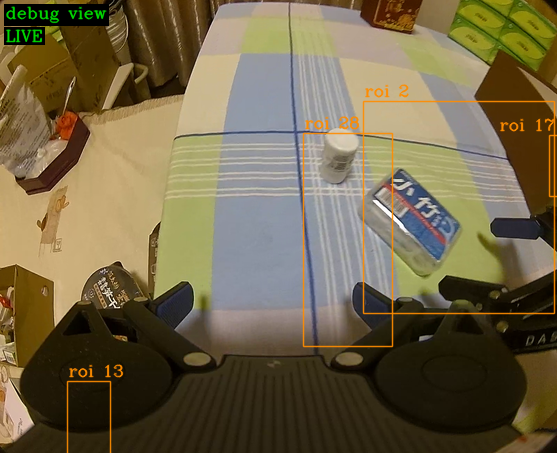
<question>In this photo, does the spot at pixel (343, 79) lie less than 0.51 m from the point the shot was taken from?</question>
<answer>yes</answer>
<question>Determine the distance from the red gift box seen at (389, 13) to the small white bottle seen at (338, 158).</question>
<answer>approximately 0.446 m</answer>
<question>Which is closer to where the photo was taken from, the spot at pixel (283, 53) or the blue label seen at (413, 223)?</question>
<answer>the blue label seen at (413, 223)</answer>
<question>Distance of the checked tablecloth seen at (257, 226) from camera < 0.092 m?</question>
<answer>no</answer>
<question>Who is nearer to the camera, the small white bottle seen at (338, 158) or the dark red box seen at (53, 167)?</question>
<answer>the small white bottle</answer>
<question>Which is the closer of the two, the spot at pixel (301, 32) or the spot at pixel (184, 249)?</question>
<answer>the spot at pixel (184, 249)</answer>
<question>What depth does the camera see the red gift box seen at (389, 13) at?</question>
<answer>approximately 0.358 m</answer>
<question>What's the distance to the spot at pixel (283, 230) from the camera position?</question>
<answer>approximately 0.209 m</answer>
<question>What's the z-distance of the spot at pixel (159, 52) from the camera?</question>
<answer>approximately 1.159 m</answer>
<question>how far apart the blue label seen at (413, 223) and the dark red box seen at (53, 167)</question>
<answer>approximately 0.823 m</answer>
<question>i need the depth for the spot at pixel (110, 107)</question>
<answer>approximately 0.762 m</answer>
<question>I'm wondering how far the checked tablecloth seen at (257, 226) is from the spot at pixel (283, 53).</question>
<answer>approximately 0.278 m</answer>
